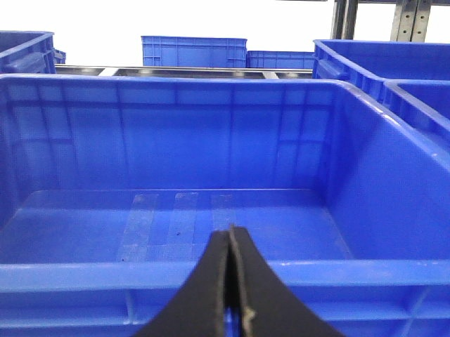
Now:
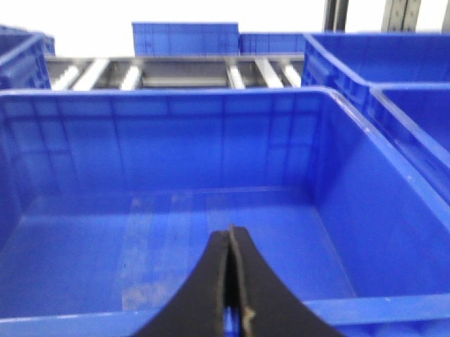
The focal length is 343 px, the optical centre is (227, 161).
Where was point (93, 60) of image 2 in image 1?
[101, 68]
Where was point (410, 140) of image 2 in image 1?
[430, 128]
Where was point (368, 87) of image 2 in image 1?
[382, 81]
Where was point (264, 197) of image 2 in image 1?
[273, 196]
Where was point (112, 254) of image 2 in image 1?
[111, 247]
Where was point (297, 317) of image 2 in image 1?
on the gripper
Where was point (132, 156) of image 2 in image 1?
[136, 148]
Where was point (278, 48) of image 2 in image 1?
[285, 65]
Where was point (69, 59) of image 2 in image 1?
[78, 66]
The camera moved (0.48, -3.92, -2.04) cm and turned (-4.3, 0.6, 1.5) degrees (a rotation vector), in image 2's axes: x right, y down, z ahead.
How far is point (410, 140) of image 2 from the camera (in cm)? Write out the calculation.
In image 1: (430, 128)
Lens distortion: small
Corrected for the turn = (430, 128) rotated by (4.3, -0.6, -1.5) degrees = (426, 97)
Parallax in y = 97 - 140 = -43 px
Pixels from centre = 97 - 161 = -64 px
Depth = (focal length · move down - pixels from centre · move ahead) / parallax = (343 · (-3.92) - (-64) · (-2.04)) / (-43) = (-1344.56 - 130.56) / (-43) = -1475.12 / (-43) = 34.3 cm
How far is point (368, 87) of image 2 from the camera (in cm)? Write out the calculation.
In image 1: (382, 81)
Lens distortion: small
Corrected for the turn = (382, 81) rotated by (4.3, -0.6, -1.5) degrees = (378, 50)
Parallax in y = 50 - 87 = -37 px
Pixels from centre = 50 - 161 = -111 px
Depth = (focal length · move down - pixels from centre · move ahead) / parallax = (343 · (-3.92) - (-111) · (-2.04)) / (-37) = (-1344.56 - 226.44) / (-37) = -1571 / (-37) = 42.5 cm
